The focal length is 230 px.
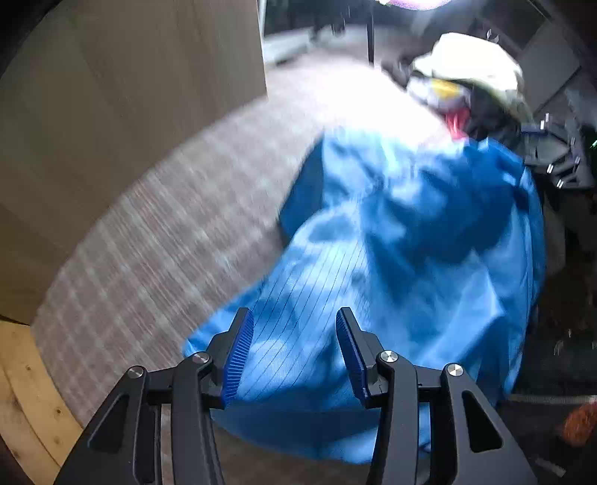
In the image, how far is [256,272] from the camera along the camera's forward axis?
0.704ft

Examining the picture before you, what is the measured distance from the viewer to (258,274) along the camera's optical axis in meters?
0.214

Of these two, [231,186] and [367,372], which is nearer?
[367,372]

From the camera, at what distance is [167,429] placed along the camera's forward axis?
15.6 cm

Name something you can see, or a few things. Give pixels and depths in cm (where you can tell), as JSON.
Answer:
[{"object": "checked bed cover", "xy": [157, 231], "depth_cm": 21.0}, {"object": "crumpled blue garment", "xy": [403, 239]}]

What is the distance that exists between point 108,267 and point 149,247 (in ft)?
0.202

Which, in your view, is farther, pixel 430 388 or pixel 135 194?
pixel 135 194

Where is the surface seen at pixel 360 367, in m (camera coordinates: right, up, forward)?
(0.023, -0.041, 0.073)

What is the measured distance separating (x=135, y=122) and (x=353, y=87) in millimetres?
339

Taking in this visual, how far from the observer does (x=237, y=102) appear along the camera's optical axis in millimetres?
268

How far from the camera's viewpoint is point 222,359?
0.077 metres

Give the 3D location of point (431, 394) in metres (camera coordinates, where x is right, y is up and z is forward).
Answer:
(0.050, -0.053, 0.062)

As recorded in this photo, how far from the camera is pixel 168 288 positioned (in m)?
0.198

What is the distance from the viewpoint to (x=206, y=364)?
2.79 inches

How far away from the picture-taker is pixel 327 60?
1.079 feet

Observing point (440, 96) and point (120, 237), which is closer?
point (120, 237)

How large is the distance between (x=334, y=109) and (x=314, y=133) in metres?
0.067

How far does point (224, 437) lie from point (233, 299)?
0.484ft
